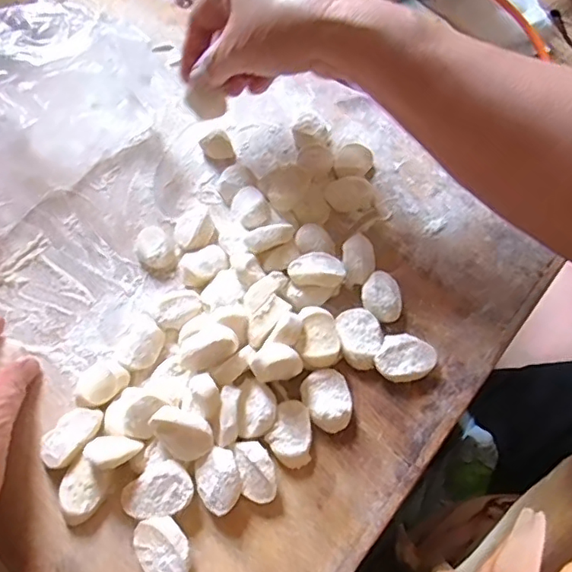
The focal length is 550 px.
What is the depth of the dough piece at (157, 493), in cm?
28.9
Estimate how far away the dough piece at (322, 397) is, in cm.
30.5
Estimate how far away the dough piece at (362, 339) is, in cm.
32.3
